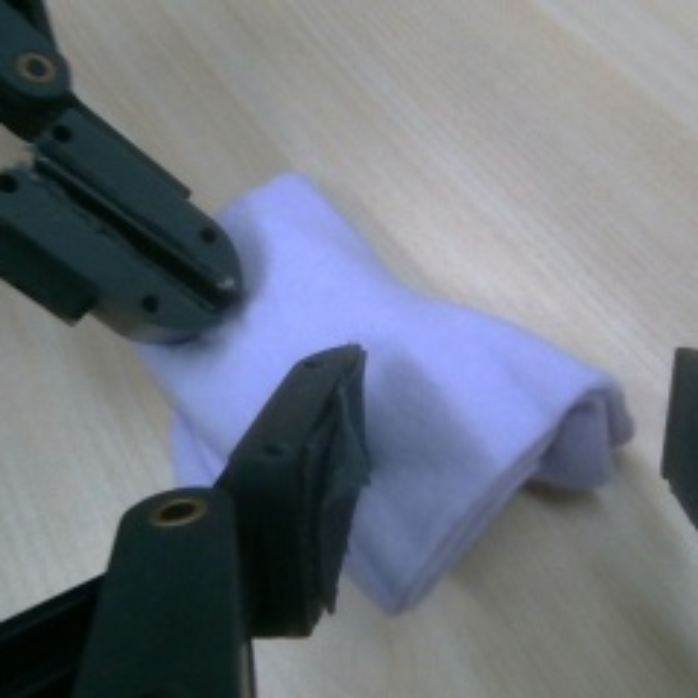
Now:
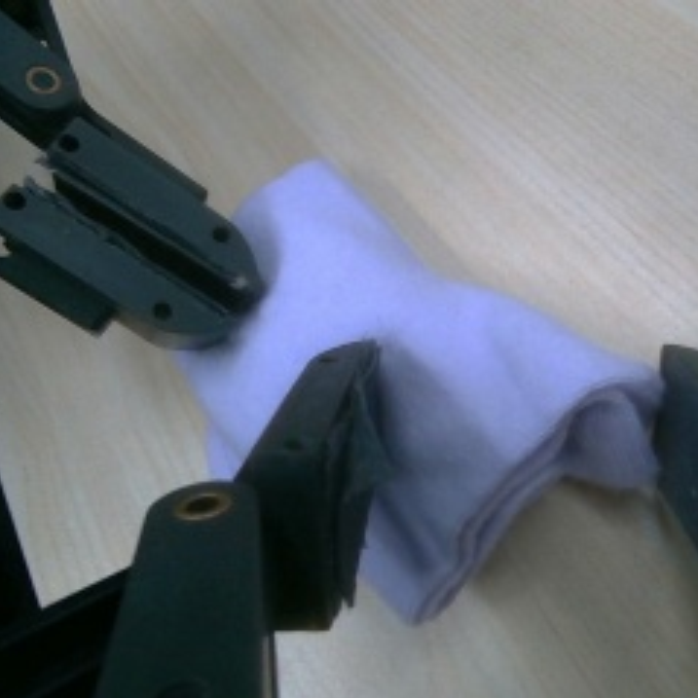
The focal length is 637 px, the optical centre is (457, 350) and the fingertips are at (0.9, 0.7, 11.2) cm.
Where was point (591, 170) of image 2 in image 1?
[548, 206]
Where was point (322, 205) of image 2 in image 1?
[305, 216]
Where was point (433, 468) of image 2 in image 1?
[414, 474]
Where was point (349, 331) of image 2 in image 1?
[336, 336]
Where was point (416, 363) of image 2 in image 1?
[400, 370]
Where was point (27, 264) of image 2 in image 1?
[7, 248]
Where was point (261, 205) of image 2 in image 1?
[244, 211]
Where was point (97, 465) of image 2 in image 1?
[40, 459]
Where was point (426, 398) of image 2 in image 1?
[408, 405]
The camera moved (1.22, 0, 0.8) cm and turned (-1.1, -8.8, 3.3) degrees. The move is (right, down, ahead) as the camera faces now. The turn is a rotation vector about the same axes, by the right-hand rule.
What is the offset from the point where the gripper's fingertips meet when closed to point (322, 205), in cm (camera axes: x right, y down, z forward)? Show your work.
In image 1: (305, 216)
Lens distortion: small
Without the rotation = (305, 216) rotated by (1.1, 8.8, -3.3) degrees = (397, 213)
Shift in x = 397 - 322 = 75 px
Pixels from centre = 397 - 457 = -60 px
Depth = (focal length · move right - pixels from centre · move ahead) / shift = (637 · 1.22 - (-60) · 0.8) / 75 = (777.14 - (-48)) / 75 = 825.14 / 75 = 11.0 cm
Right of the camera = (x - centre x) · depth / focal length = (322 - 457) · 11.0 / 637 = -2.3 cm
Down from the camera = (y - centre y) · depth / focal length = (205 - 350) · 11.0 / 637 = -2.5 cm
From the fingertips = (right, down, depth) - fingertips = (-2.3, -2.5, 11.0) - (0.9, 0.7, 11.2) = (-3.2, -3.2, -0.2) cm
If I closed now, would that point be between the fingertips? no
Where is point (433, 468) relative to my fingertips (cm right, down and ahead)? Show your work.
In image 1: (414, 474)
Lens distortion: small
Without the rotation = (414, 474) rotated by (1.1, 8.8, -3.3) degrees = (519, 461)
Shift in x = 519 - 433 = 86 px
Pixels from centre = 519 - 457 = 62 px
Depth = (focal length · move right - pixels from centre · move ahead) / shift = (637 · 1.22 - 62 · 0.8) / 86 = (777.14 - 49.6) / 86 = 727.54 / 86 = 8.5 cm
Right of the camera = (x - centre x) · depth / focal length = (433 - 457) · 8.5 / 637 = -0.3 cm
Down from the camera = (y - centre y) · depth / focal length = (468 - 350) · 8.5 / 637 = 1.6 cm
From the fingertips = (right, down, depth) - fingertips = (-0.3, 1.6, 8.5) - (0.9, 0.7, 11.2) = (-1.2, 0.9, -2.7) cm
If I closed now, would that point be between the fingertips? maybe
